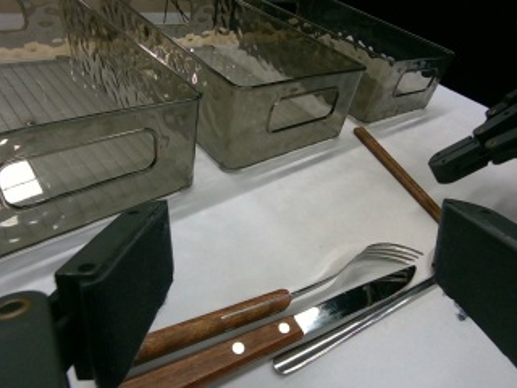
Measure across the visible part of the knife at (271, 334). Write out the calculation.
Actual size ≈ 1.4 cm
Edge pixels: (267, 324), (278, 349)
Size in pixels = sqrt((278 - 267)^2 + (349 - 324)^2) = 27 px
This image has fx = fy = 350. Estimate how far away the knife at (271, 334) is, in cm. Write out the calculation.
Depth = focal length * actual size / size in pixels = 350 * 1.4 / 27 = 18.1 cm
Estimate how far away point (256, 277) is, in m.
0.219
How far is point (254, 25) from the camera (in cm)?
43.3
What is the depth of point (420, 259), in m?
0.260
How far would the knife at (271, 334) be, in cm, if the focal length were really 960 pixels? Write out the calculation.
Depth = focal length * actual size / size in pixels = 960 * 1.4 / 27 = 49.8 cm
